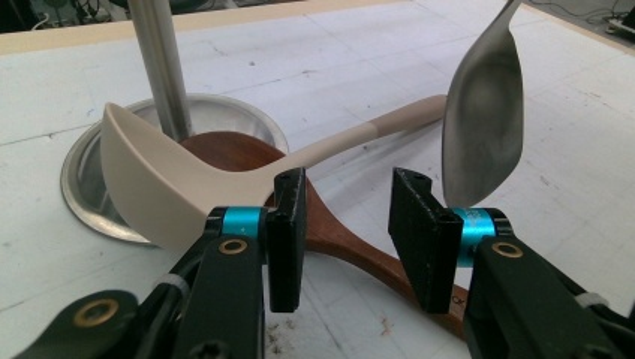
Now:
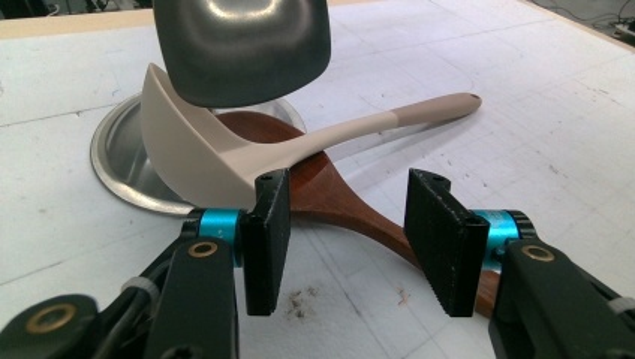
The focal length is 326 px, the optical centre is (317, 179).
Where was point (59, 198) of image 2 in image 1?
[25, 229]
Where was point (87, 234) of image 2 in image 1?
[53, 268]
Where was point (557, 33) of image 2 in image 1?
[548, 35]
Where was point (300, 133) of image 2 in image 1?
[281, 155]
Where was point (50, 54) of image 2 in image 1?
[23, 73]
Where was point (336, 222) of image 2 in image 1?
[315, 248]
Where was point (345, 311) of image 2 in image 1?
[324, 345]
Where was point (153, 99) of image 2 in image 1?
[110, 135]
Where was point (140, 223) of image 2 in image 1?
[110, 255]
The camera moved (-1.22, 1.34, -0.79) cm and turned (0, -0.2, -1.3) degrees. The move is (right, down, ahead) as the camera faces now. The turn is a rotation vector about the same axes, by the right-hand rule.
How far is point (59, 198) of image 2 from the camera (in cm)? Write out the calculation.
Same point in image 1: (25, 229)
Lens distortion: small
Corrected for the turn = (25, 229) rotated by (0, 0.2, 1.3) degrees = (26, 222)
Shift in x = 26 - 59 = -33 px
Pixels from centre = 26 - 317 = -291 px
Depth = (focal length * move right - pixels from centre * move ahead) / shift = (326 * (-1.22) - (-291) * (-0.79)) / (-33) = (-397.72 - 229.89) / (-33) = -627.61 / (-33) = 19.0 cm
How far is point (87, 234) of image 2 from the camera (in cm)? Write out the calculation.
Same point in image 1: (53, 268)
Lens distortion: small
Corrected for the turn = (53, 268) rotated by (0, 0.2, 1.3) degrees = (53, 262)
Shift in x = 53 - 87 = -34 px
Pixels from centre = 53 - 317 = -264 px
Depth = (focal length * move right - pixels from centre * move ahead) / shift = (326 * (-1.22) - (-264) * (-0.79)) / (-34) = (-397.72 - 208.56) / (-34) = -606.28 / (-34) = 17.8 cm
